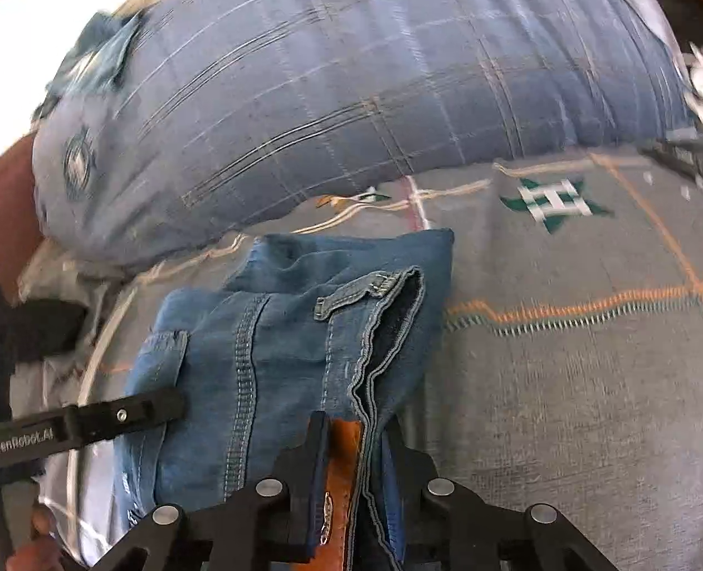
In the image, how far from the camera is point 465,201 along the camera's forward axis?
300 millimetres

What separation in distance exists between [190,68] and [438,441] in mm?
563

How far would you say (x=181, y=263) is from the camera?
497 millimetres

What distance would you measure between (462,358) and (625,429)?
0.109 metres

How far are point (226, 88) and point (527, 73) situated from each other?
0.401 meters

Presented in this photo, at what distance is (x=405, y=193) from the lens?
14.44 inches

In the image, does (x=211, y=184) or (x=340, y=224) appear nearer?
(x=340, y=224)

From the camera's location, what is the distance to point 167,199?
50.6cm

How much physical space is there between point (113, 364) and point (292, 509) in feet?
1.392

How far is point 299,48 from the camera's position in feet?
1.230

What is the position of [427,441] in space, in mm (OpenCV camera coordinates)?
(41, 83, 167)

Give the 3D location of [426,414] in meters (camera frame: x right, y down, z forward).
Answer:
(0.043, 0.071, 0.179)

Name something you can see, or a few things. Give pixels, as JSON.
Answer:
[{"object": "jeans", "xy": [265, 351]}]

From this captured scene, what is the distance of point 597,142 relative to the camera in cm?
35.3

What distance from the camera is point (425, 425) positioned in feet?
0.570

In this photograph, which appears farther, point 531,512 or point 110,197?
point 110,197

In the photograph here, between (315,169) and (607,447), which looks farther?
(315,169)

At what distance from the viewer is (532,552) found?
46 millimetres
